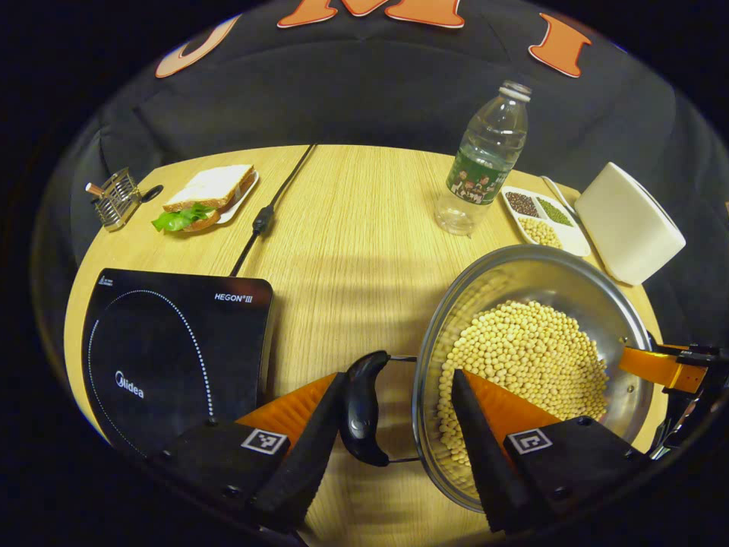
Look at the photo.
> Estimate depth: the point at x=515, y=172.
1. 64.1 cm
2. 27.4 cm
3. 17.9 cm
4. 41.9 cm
4
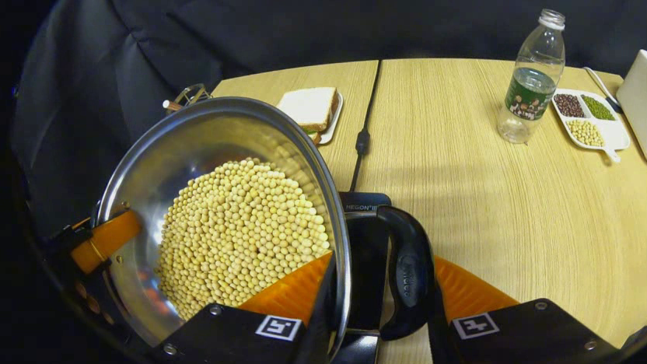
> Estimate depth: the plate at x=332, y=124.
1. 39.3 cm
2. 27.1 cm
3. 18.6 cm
1
